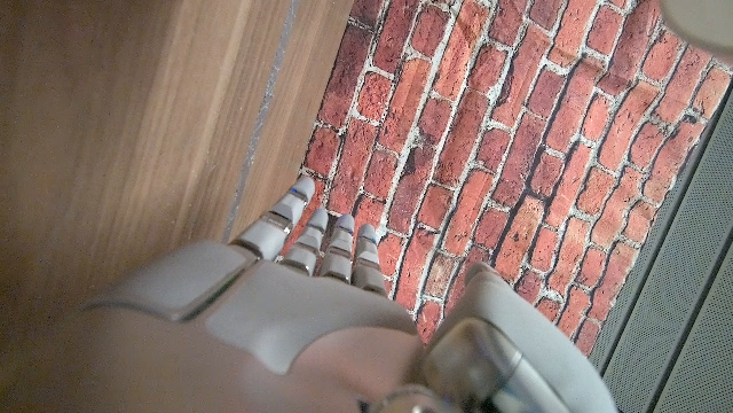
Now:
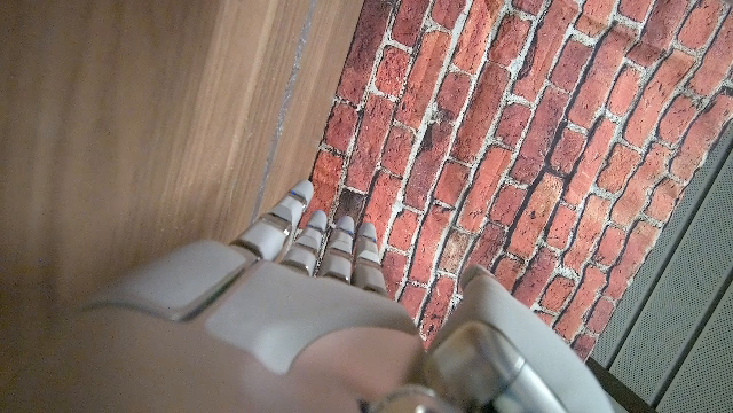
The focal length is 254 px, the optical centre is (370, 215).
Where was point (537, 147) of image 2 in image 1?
[518, 171]
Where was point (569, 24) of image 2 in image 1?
[543, 55]
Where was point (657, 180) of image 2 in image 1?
[632, 202]
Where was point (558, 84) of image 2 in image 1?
[535, 110]
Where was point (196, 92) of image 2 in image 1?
[138, 127]
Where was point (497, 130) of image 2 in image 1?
[478, 154]
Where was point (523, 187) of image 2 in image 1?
[506, 210]
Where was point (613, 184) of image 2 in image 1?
[591, 206]
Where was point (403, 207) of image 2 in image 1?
[387, 231]
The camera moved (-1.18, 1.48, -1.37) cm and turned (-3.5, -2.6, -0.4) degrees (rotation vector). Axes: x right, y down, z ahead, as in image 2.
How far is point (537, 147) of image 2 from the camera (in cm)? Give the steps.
Match in image 1: (518, 171)
Lens distortion: small
Without the rotation = (518, 171) rotated by (3.5, 2.6, 0.4) degrees = (536, 154)
Parallax in y = 154 - 147 = 7 px, too small to triangulate
Depth ≈ 55.6 cm
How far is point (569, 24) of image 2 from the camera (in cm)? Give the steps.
Match in image 1: (543, 55)
Lens distortion: small, but non-square pixels can throw off triangulation
Depth ≈ 51.0 cm
